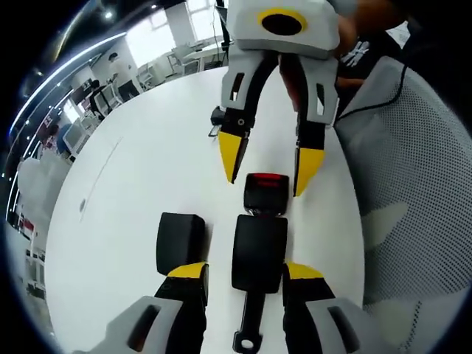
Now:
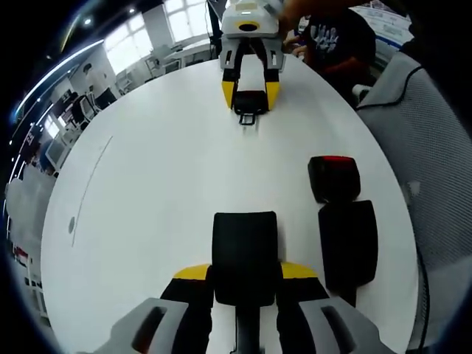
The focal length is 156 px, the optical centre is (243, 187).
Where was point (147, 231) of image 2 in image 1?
[133, 210]
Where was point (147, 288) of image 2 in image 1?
[125, 251]
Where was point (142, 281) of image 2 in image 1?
[123, 245]
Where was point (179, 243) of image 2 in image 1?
[150, 221]
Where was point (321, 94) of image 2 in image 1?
hidden
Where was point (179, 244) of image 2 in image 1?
[150, 222]
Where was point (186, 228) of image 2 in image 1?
[156, 212]
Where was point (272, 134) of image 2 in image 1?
hidden
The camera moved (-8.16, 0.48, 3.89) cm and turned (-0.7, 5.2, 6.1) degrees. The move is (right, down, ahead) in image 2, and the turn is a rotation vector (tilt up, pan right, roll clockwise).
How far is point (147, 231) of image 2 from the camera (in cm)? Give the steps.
In image 1: (133, 210)
Lens distortion: too large to triangulate
Depth ≈ 15.5 cm
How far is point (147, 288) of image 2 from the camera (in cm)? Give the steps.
In image 1: (125, 251)
Lens distortion: too large to triangulate
Depth ≈ 12.1 cm
